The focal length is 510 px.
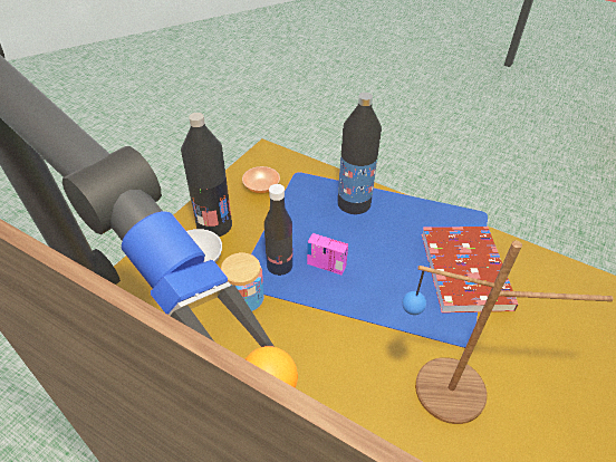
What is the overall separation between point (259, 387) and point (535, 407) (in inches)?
27.32

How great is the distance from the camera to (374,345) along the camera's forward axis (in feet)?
3.39

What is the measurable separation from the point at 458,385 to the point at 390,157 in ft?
6.61

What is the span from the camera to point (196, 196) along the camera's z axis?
1.15 metres

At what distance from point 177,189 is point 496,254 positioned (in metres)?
1.84

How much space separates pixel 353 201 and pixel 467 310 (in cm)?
38.0

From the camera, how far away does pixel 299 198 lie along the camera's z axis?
1342 millimetres

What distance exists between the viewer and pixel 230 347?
102.7 cm

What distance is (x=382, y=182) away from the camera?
8.828 feet

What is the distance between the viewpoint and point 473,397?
3.089 feet

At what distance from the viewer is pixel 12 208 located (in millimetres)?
2514

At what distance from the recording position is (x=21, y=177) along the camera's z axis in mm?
815

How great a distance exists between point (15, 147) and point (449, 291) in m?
0.85

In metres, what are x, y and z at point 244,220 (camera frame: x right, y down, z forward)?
(-0.157, -0.026, 1.284)

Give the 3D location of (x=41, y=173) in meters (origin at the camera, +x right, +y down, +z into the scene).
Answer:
(-0.429, -0.093, 0.832)

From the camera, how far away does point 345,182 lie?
4.074ft

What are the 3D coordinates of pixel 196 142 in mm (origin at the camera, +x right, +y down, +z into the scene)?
(-229, -183, 1063)
